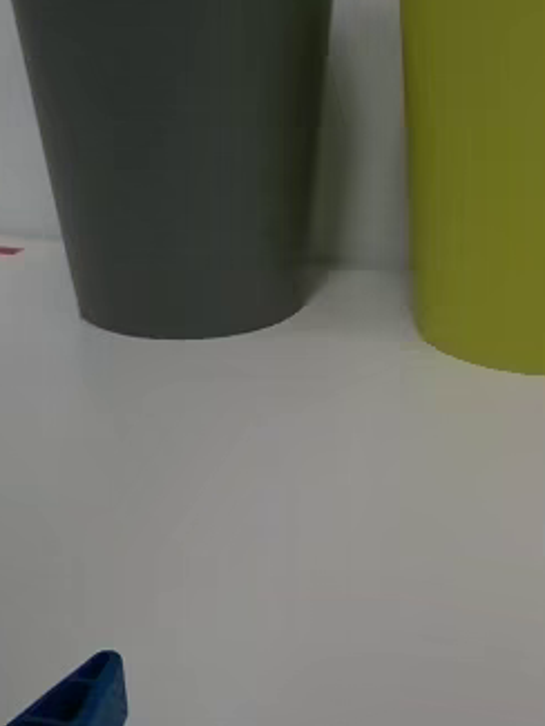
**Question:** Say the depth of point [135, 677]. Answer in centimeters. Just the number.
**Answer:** 29.2

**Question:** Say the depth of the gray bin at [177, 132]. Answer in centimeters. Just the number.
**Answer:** 50.6

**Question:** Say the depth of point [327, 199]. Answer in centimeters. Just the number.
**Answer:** 69.0

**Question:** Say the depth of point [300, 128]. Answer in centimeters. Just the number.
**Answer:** 54.3

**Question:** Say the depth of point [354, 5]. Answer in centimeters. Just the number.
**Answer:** 61.8

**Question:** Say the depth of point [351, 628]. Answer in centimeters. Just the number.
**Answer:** 30.9

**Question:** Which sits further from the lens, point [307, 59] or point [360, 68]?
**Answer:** point [360, 68]

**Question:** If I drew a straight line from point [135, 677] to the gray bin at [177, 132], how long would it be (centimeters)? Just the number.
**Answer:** 31.7

